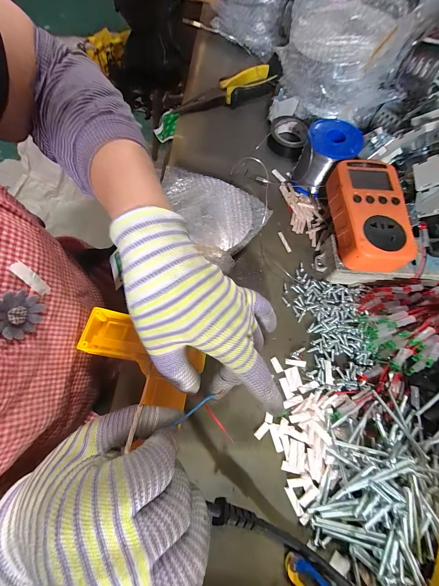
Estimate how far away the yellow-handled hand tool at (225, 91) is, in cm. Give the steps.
Edge pixels: (175, 113), (281, 64)
Real size across the view: about 18.6 cm
Size in the image = sqrt((281 - 175)^2 + (113 - 64)^2) = 117 px
Focal length: about 230 px
Distance from the camera = focal length * real size / size in the image = 230 * 18.6 / 117 = 36.6 cm
